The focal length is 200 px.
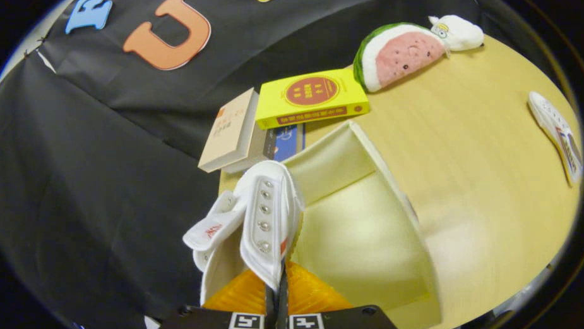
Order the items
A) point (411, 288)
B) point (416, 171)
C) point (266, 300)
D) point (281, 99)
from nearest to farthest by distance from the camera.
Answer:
point (266, 300) < point (411, 288) < point (416, 171) < point (281, 99)

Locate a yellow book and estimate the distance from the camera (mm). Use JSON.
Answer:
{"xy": [312, 96], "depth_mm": 467}

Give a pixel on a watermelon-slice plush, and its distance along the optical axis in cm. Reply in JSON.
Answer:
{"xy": [401, 55], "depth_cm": 36.1}

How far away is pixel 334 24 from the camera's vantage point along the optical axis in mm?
518

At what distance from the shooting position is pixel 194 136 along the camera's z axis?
0.825 meters

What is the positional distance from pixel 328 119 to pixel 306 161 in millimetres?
286

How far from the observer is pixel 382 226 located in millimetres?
298

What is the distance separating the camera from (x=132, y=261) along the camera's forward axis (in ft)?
1.704

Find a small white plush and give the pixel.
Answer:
[457, 31]

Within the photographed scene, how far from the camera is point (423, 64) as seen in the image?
37.2 centimetres

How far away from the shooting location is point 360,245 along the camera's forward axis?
0.990ft

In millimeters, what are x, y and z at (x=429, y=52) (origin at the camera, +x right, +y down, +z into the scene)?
(355, -328, 344)

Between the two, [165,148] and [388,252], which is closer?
[388,252]

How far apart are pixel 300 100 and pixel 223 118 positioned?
0.877ft

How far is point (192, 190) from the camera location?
0.858 m

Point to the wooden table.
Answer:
[479, 147]

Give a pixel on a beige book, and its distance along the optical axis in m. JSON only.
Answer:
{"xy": [230, 130], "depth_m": 0.521}

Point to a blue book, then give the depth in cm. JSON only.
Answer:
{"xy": [288, 140], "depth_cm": 49.0}

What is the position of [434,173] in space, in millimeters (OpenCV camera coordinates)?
(249, 16, 292)

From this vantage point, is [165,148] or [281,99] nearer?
[281,99]

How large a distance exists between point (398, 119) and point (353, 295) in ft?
1.336

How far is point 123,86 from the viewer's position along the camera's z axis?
0.544 m

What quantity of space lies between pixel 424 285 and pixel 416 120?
0.360 metres
